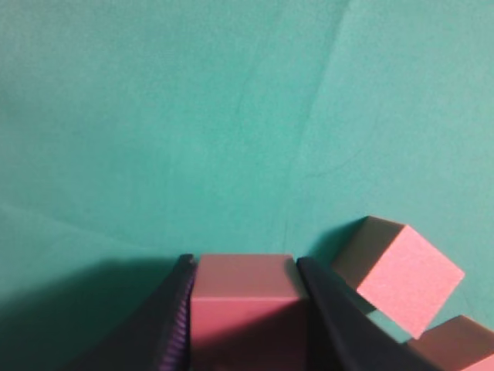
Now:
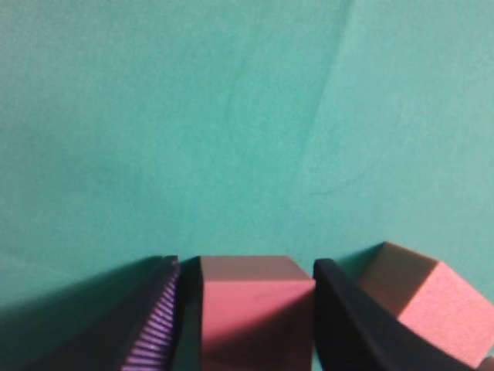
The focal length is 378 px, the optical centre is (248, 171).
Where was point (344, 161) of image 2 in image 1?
[334, 149]
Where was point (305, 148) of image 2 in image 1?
[301, 138]
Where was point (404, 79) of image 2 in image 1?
[384, 83]
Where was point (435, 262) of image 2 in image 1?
[403, 226]
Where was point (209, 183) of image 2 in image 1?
[224, 166]
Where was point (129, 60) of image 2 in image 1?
[161, 68]
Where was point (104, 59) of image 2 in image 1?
[142, 67]
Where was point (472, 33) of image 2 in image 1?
[441, 44]
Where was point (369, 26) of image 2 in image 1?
[354, 40]
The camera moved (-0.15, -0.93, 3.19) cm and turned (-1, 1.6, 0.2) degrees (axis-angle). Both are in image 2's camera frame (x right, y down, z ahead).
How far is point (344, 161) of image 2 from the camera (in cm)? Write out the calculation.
Match in image 1: (334, 149)
Lens distortion: small
Corrected for the turn = (334, 149) rotated by (1, -1.6, -0.2) degrees = (323, 142)
Disparity in x = 323 - 344 = -21 px
Pixels from centre = 323 - 248 = 75 px
Depth = (focal length * move right - pixels from centre * move ahead) / disparity = (378 * (-0.15) - 75 * 3.19) / (-21) = (-56.7 - 239.25) / (-21) = -295.95 / (-21) = 14.1 cm
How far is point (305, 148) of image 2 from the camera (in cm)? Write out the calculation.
Match in image 1: (301, 138)
Lens distortion: small
Corrected for the turn = (301, 138) rotated by (1, -1.6, -0.2) degrees = (290, 131)
Disparity in y = 131 - 148 = -17 px
Pixels from centre = 131 - 171 = -40 px
Depth = (focal length * move down - pixels from centre * move ahead) / disparity = (378 * (-0.93) - (-40) * 3.19) / (-17) = (-351.54 - (-127.6)) / (-17) = -223.94 / (-17) = 13.2 cm
